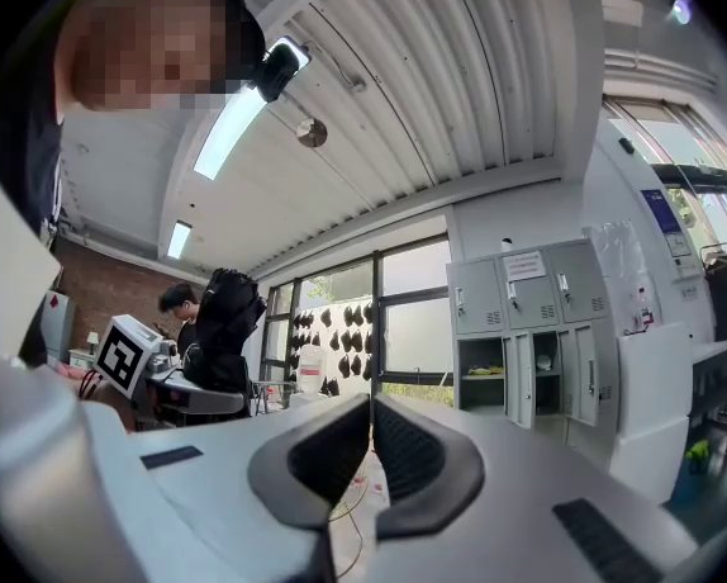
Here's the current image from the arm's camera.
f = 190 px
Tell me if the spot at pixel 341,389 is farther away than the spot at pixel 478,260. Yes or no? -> yes
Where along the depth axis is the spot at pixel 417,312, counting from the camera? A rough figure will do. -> approx. 2.0 m
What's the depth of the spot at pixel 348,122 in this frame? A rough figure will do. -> approx. 1.2 m
